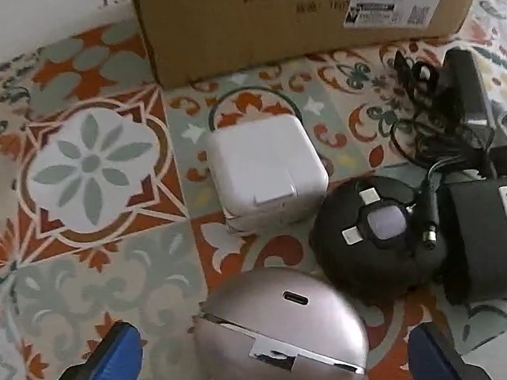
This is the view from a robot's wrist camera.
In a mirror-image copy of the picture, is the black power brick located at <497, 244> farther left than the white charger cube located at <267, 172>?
yes
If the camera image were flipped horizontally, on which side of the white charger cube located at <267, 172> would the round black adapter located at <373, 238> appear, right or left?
left
